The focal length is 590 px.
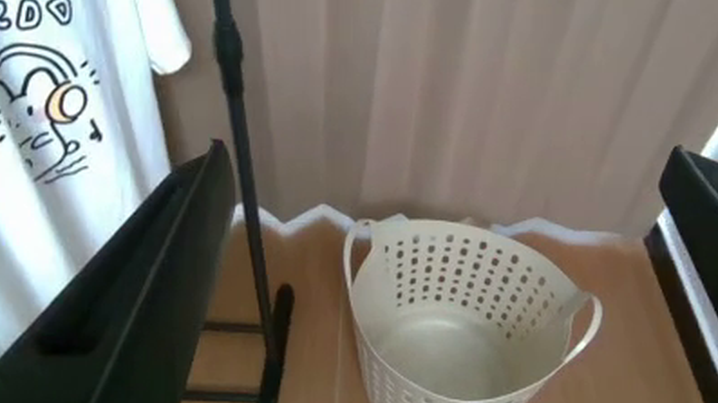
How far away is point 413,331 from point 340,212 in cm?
36.0

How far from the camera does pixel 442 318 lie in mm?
1315

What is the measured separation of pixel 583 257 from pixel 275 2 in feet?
3.02

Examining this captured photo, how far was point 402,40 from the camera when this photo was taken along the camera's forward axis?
1147 mm

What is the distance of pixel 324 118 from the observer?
51.35 inches

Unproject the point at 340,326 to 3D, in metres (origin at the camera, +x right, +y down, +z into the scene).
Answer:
(-0.036, 0.272, 1.282)

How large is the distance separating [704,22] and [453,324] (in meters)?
0.81

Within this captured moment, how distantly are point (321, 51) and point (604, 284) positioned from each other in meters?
0.85

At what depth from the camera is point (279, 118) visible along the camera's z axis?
4.287ft

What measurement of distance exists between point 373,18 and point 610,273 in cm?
82.1

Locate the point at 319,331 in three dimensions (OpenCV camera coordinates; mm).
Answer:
(-82, 280, 1268)

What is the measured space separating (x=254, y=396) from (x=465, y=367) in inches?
17.41

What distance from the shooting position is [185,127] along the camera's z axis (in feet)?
4.33

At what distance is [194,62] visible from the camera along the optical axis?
1.19m

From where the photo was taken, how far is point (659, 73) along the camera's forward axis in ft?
3.84

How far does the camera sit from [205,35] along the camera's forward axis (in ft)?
3.73

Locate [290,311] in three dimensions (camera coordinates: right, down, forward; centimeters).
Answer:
(-14.7, 24.2, 130.2)

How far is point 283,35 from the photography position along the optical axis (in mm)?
1144
